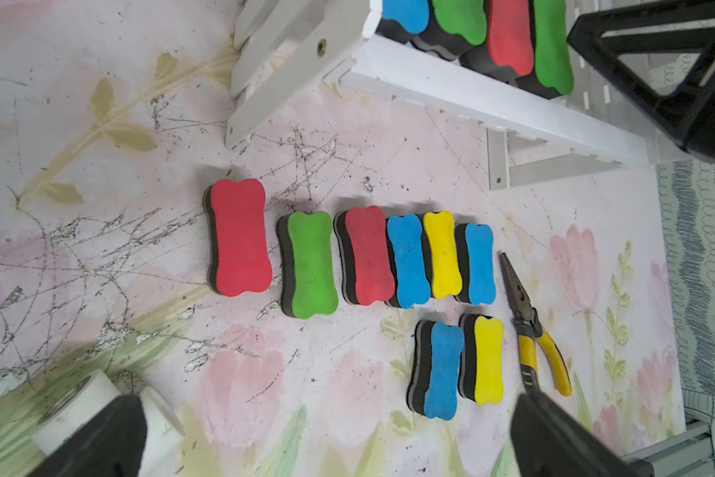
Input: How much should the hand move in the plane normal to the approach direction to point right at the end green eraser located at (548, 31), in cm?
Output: 13.0cm to the right; 6.5cm up
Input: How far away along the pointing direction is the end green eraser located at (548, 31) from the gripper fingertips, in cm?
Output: 18.4cm
